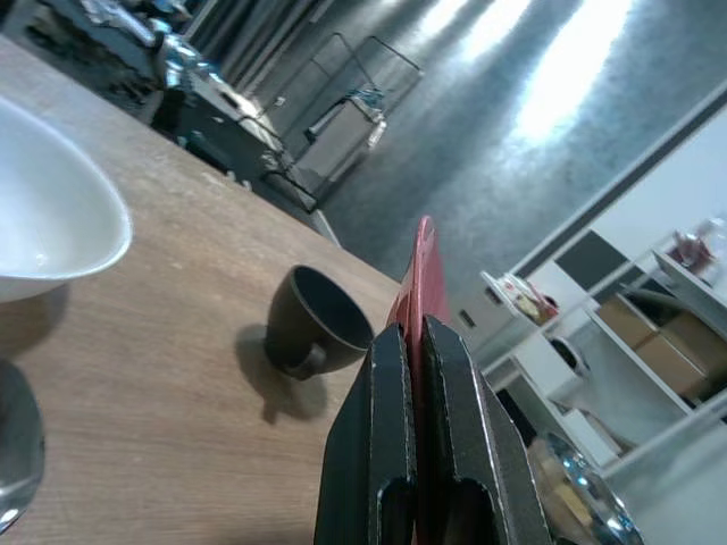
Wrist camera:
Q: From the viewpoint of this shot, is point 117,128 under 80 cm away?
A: yes
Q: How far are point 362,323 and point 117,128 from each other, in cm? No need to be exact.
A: Around 31 cm, point to point.
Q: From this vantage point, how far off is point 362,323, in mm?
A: It's roughly 394 mm from the lens.
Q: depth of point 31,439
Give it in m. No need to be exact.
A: Point 31,439 sits about 0.18 m away.
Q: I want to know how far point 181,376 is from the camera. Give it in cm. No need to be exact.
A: Around 27 cm.
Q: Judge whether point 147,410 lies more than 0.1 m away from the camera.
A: yes
